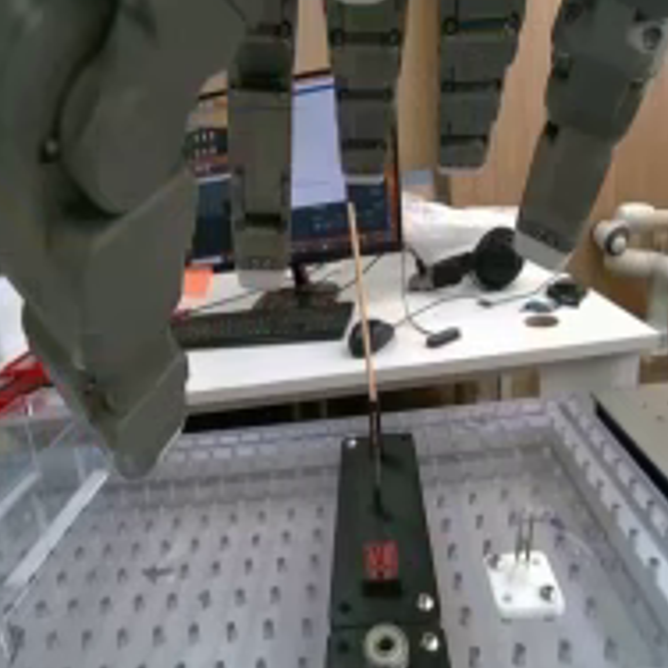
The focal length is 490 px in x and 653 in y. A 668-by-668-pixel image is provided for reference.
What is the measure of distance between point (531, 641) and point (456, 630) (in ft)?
0.134

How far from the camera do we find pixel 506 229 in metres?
1.069

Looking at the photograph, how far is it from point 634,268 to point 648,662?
2518mm

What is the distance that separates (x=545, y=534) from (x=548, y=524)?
0.037ft

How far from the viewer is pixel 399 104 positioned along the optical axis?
270.5cm

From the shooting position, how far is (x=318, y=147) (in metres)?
1.094

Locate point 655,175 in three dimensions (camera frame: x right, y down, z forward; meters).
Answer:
(1.693, -0.628, 2.546)

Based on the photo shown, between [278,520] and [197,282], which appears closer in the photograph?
[278,520]

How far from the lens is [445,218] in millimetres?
1130

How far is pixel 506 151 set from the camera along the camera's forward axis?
2494 mm

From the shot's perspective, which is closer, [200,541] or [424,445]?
[200,541]

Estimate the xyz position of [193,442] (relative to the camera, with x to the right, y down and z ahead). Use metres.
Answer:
(-0.149, 0.087, 0.516)

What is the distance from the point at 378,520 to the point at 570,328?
0.600 metres

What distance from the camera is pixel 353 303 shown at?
3.437 feet

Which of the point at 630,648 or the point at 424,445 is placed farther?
the point at 424,445

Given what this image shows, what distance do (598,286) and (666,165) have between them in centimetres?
57.7

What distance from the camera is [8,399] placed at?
0.845m

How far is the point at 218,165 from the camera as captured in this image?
114.7cm

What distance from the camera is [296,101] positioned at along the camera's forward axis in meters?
1.094

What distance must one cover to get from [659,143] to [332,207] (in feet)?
7.460

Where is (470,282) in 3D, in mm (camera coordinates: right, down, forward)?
(314, -89, 1119)

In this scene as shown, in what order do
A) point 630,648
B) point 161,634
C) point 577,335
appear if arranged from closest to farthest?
point 630,648, point 161,634, point 577,335

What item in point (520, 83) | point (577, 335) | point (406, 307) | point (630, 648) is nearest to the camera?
point (630, 648)
